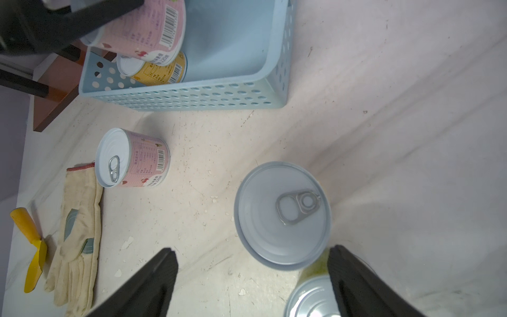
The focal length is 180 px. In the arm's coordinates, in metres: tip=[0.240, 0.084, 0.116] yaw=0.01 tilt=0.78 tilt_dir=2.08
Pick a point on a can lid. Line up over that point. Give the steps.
Can lid: at (282, 210)
Spot straight below the gripper: (277, 238)
Gap right in the picture ≈ 0.005 m
Gap up in the picture ≈ 0.019 m
Picture right, in the arm's axes = (cos(yaw), sin(yaw)) = (cos(0.01), sin(0.01)) = (1.000, 0.010)
Picture up, in the arm's axes = (-sin(yaw), cos(yaw)) = (-0.010, 1.000)
Move = gap right × picture right + gap up × picture up = 0.005 × (1.000, 0.010) + 0.019 × (-0.010, 1.000) = (0.005, 0.019) m
Target = tip + move = (0.240, 0.084) + (0.005, 0.019) = (0.245, 0.103) m
Length of the move = √(0.005² + 0.019²) = 0.01965 m
Lined up already (within 0.02 m)? 0.01965 < 0.02, so yes
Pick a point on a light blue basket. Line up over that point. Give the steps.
Light blue basket: at (236, 47)
Spot straight below the gripper: (277, 238)
Gap right in the picture ≈ -0.069 m
Gap up in the picture ≈ 0.219 m
Picture right, in the arm's axes = (cos(yaw), sin(yaw)) = (cos(0.01), sin(0.01)) = (1.000, 0.010)
Picture up, in the arm's axes = (-sin(yaw), cos(yaw)) = (-0.010, 1.000)
Move = gap right × picture right + gap up × picture up = -0.069 × (1.000, 0.010) + 0.219 × (-0.010, 1.000) = (-0.071, 0.218) m
Target = tip + move = (0.240, 0.084) + (-0.071, 0.218) = (0.169, 0.302) m
Length of the move = √((-0.071)² + 0.218²) = 0.229 m
Lined up already (within 0.02 m)? 0.229 ≥ 0.02, so no
